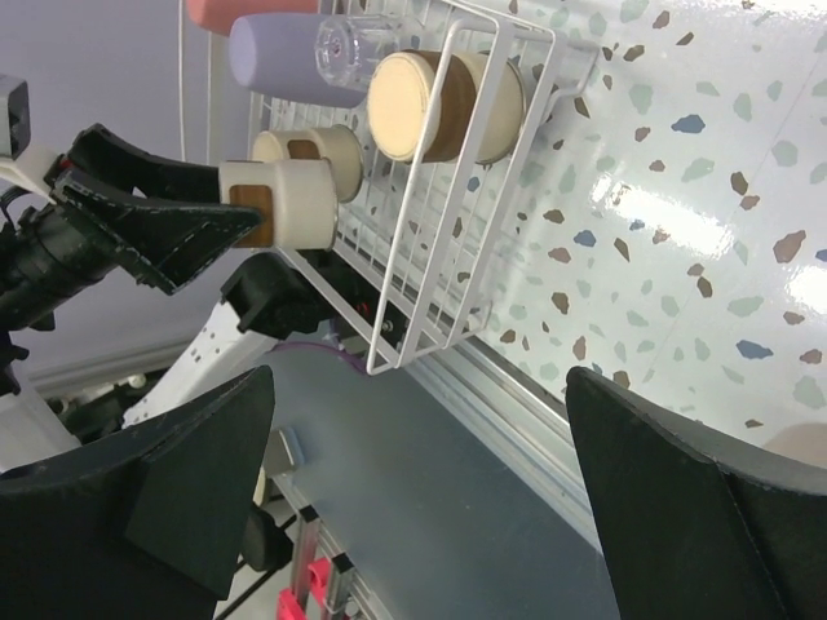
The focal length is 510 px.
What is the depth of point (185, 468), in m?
0.094
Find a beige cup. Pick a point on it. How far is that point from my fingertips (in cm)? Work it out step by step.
Where the fingertips would meet: at (418, 379), depth ~ 14.9 cm
Beige cup: at (334, 142), depth ~ 47.5 cm
Forward = object depth - fingertip depth = 47.5 - 14.9 = 32.6 cm
Right of the fingertips ~ -8.3 cm
Down from the fingertips ~ -18.2 cm
Distance = sqrt(forward**2 + right**2 + down**2) = sqrt(32.6**2 + (-8.3)**2 + (-18.2)**2) = 38.2 cm
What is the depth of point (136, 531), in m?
0.079
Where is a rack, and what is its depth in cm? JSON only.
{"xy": [420, 226], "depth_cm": 51.7}
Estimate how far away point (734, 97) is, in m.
0.291
